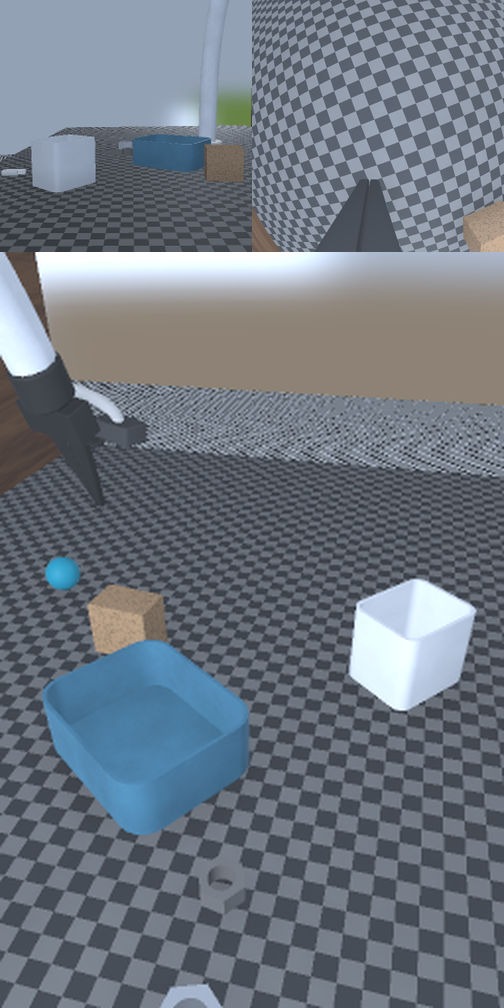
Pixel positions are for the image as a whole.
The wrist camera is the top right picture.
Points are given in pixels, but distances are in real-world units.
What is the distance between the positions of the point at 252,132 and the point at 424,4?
332 millimetres

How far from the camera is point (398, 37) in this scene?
0.546 ft

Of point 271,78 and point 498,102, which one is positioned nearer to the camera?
point 498,102

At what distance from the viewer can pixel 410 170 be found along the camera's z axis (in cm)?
17.0

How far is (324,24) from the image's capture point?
0.177 m

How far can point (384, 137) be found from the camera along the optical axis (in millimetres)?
172

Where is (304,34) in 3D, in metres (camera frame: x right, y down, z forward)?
(-0.111, -0.135, 0.181)

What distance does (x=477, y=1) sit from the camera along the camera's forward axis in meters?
0.148

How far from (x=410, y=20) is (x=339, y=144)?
184 mm

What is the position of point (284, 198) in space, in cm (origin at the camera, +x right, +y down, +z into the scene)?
(-14.9, 11.4, 19.4)

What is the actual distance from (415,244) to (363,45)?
0.285m

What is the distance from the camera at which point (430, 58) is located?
163 mm

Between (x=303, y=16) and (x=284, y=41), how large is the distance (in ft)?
0.168

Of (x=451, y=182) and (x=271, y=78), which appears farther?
(x=271, y=78)

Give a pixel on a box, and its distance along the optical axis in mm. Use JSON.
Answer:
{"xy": [493, 228], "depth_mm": 113}

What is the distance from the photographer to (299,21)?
7.18 inches

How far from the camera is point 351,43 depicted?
0.569 ft
